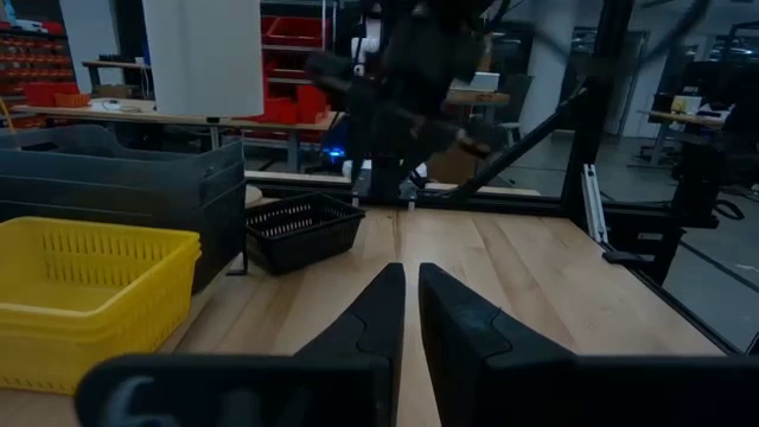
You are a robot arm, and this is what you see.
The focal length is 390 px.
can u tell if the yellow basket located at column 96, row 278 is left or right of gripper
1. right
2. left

2.

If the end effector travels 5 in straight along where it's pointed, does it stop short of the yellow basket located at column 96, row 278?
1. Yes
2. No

1.

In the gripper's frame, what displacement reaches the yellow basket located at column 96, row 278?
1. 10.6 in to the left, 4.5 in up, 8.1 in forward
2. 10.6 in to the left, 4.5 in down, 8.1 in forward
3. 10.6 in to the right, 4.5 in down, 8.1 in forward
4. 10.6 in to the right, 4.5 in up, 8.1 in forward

2.

